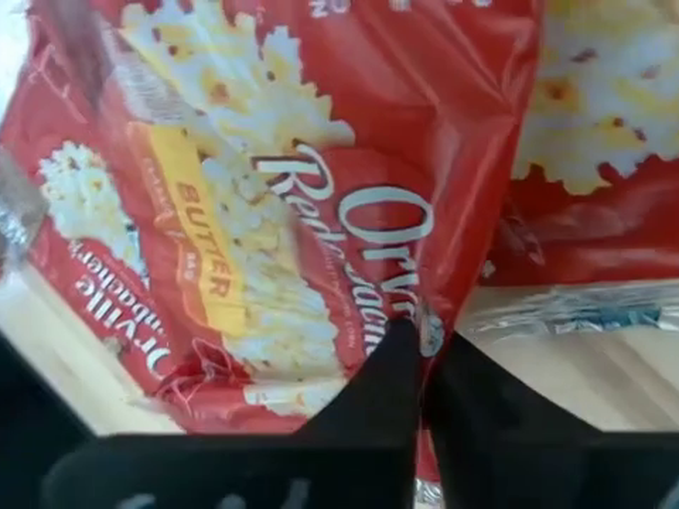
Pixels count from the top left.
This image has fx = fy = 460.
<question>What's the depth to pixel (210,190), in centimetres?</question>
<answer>13.1 cm</answer>
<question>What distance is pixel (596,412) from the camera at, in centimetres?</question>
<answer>10.1 cm</answer>
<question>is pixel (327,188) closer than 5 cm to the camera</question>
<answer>no</answer>
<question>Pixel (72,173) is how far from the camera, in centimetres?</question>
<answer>16.8 cm</answer>
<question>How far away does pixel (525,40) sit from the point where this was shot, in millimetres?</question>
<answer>75 mm</answer>
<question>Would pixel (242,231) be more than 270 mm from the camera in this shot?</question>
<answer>no</answer>
